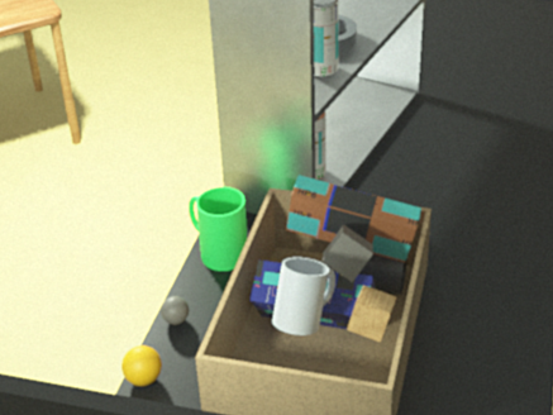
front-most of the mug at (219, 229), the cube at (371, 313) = the cube
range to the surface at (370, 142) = 189 centimetres
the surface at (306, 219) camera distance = 151 centimetres
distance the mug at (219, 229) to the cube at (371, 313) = 33 centimetres
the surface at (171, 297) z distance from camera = 153 centimetres
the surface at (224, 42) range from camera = 156 centimetres
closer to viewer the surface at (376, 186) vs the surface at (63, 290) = the surface at (376, 186)
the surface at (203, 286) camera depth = 161 centimetres
